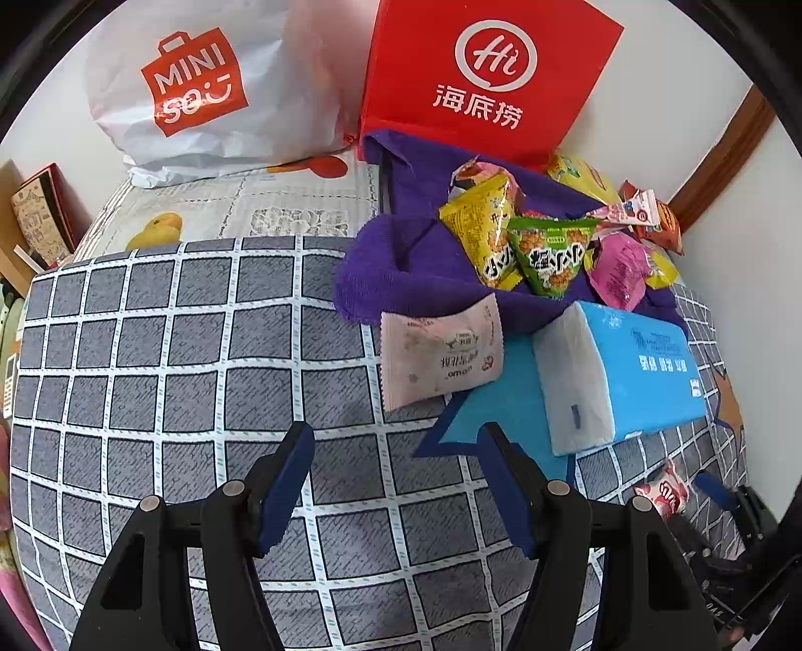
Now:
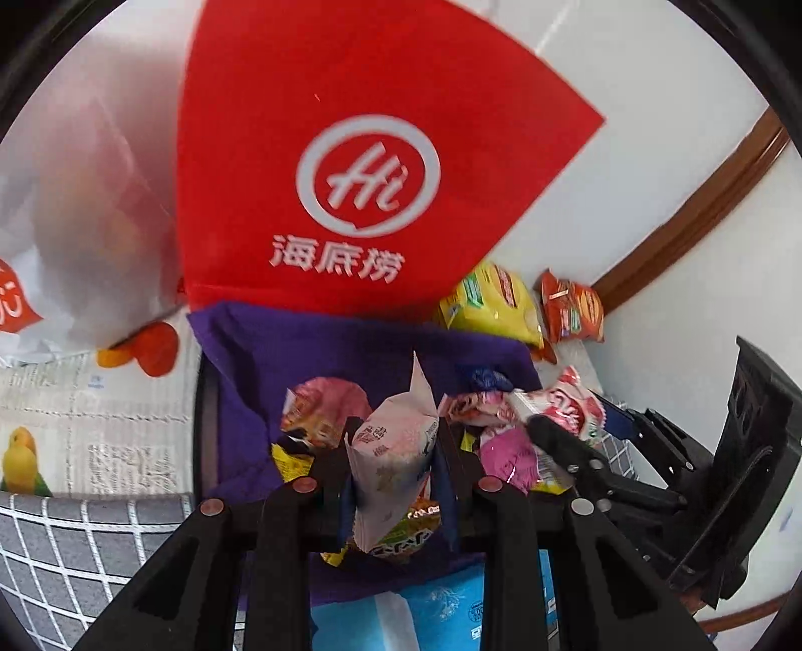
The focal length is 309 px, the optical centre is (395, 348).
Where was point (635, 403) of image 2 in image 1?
[717, 313]
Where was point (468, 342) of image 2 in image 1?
[573, 195]
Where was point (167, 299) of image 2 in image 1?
[338, 136]
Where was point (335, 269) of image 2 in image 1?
[476, 114]
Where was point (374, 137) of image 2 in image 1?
[499, 30]
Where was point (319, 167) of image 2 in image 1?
[468, 43]
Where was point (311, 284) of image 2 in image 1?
[459, 124]
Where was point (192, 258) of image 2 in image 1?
[375, 94]
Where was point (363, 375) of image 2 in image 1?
hidden
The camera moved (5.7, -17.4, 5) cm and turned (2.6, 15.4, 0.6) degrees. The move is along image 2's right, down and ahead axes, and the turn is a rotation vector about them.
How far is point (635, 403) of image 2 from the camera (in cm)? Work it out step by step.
Match in image 1: (717, 313)
Lens distortion: too large to triangulate
Estimated depth ~ 49.1 cm
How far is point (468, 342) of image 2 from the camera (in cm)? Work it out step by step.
Match in image 1: (573, 195)
Lens distortion: too large to triangulate
Estimated depth ~ 31.4 cm
